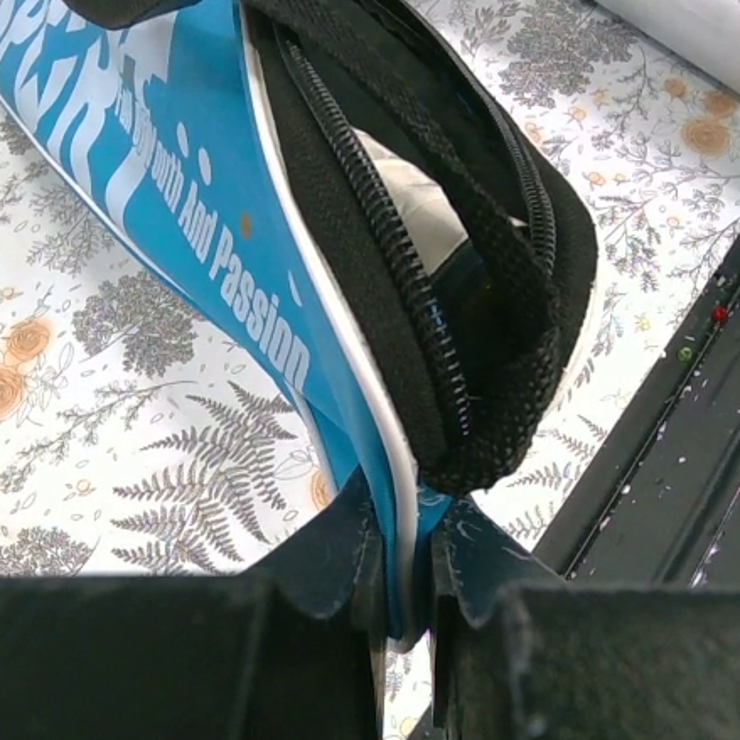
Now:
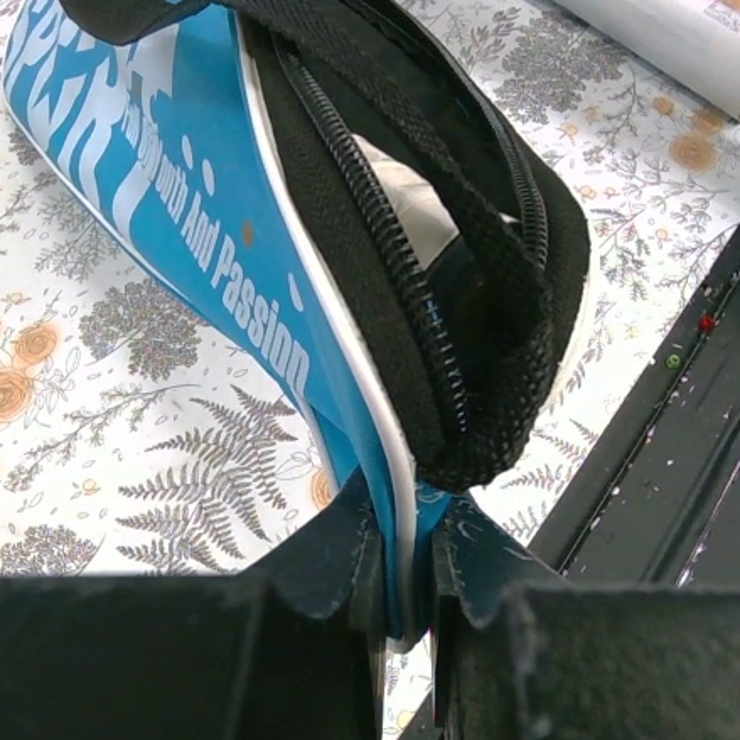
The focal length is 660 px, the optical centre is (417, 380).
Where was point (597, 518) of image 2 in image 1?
[606, 517]
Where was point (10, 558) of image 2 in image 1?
[3, 562]
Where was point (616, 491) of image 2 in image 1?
[626, 490]
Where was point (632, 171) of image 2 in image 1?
[643, 156]
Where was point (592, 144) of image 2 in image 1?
[601, 128]
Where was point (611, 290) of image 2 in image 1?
[620, 281]
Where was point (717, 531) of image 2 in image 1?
[731, 531]
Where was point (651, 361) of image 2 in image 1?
[662, 354]
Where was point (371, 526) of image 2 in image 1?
on the gripper
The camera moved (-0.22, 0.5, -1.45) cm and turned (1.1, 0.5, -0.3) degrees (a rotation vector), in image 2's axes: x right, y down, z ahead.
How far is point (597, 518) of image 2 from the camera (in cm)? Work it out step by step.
In image 1: (606, 517)
Lens distortion: small
With the camera's turn undone = (606, 517) rotated by (-1.1, -0.5, 0.3) degrees = (600, 531)
Shift in y = 531 − 518 = 13 px
Pixels from centre = 531 − 380 = 151 px
Depth = (focal length × move down − pixels from centre × move ahead) / shift = (660 × 0.5 − 151 × (-1.45)) / 13 = (330 − (-218.95)) / 13 = 548.95 / 13 = 42.2 cm
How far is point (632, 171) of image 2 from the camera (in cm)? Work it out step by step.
In image 1: (643, 156)
Lens distortion: small
With the camera's turn undone = (643, 156) rotated by (-1.1, -0.5, 0.3) degrees = (636, 172)
Shift in x = 636 − 632 = 4 px, too small to triangulate
Depth by eye ≈ 54.1 cm
